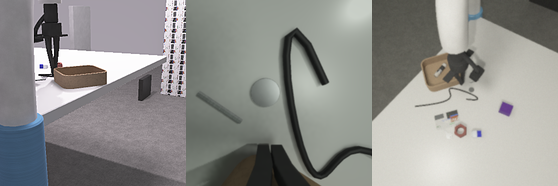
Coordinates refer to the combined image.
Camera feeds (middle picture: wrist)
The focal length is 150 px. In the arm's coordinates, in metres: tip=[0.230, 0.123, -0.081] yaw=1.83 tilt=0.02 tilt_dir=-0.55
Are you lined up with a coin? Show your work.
Coin: at (265, 92)
Spot straight below the gripper: (268, 142)
Error right in the image ≈ -0.003 m
Error up in the image ≈ 0.041 m
Image right, in the arm's axes = (cos(yaw), sin(yaw)) = (cos(1.83), sin(1.83)) = (-0.256, 0.967)
Image up, in the arm's axes = (-sin(yaw), cos(yaw)) = (-0.967, -0.256)
Move = error right · image right + error up · image up = -0.003 · (-0.256, 0.967) + 0.041 · (-0.967, -0.256) = (-0.039, -0.013) m
New position = tip + move = (0.230, 0.123) + (-0.039, -0.013) = (0.191, 0.110) m
Distance to move = √((-0.039)² + (-0.013)²) = 0.041 m
Lined up (within 0.02 m)? 0.041 ≥ 0.02, so no
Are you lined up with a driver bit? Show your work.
Driver bit: at (219, 107)
Spot straight below the gripper: (268, 142)
Error right in the image ≈ -0.036 m
Error up in the image ≈ 0.030 m
Image right, in the arm's axes = (cos(yaw), sin(yaw)) = (cos(1.83), sin(1.83)) = (-0.256, 0.967)
Image up, in the arm's axes = (-sin(yaw), cos(yaw)) = (-0.967, -0.256)
Move = error right · image right + error up · image up = -0.036 · (-0.256, 0.967) + 0.030 · (-0.967, -0.256) = (-0.020, -0.042) m
New position = tip + move = (0.230, 0.123) + (-0.020, -0.042) = (0.210, 0.081) m
Distance to move = √((-0.020)² + (-0.042)²) = 0.047 m
Lined up (within 0.02 m)? 0.047 ≥ 0.02, so no
